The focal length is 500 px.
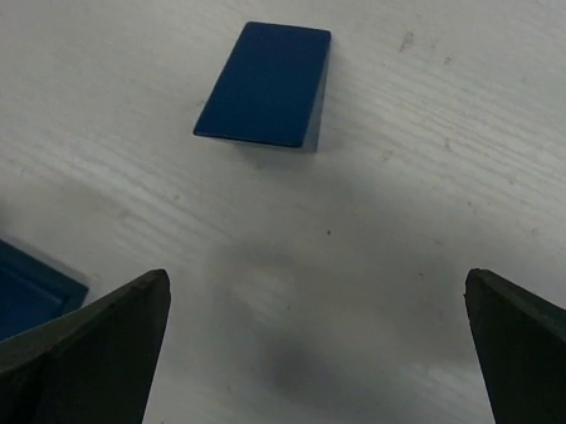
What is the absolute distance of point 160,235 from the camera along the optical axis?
174 mm

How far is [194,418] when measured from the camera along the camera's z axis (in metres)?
0.177

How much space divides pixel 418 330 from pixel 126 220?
4.19 inches

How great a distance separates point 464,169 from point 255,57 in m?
0.075

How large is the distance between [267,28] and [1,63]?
0.095m

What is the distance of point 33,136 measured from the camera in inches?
7.07

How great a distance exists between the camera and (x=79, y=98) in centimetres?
17.6

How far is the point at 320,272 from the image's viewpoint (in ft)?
0.544

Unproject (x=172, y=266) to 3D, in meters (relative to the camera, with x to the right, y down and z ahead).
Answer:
(-0.038, 0.019, 0.174)

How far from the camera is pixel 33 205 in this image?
18.1 cm

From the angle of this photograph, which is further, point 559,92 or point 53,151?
point 53,151

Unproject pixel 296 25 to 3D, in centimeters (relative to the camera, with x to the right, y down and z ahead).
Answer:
(0.4, -6.0, 16.1)

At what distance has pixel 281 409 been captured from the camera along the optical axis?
0.171 meters

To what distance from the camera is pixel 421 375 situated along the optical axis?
16.2 centimetres

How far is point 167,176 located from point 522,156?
0.386 ft

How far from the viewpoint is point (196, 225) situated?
172 mm

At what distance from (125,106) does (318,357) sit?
10.8 cm

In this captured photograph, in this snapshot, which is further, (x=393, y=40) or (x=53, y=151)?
(x=53, y=151)

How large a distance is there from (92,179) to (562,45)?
16.2 centimetres

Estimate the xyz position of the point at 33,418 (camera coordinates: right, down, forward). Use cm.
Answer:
(-4.0, 3.4, 8.3)
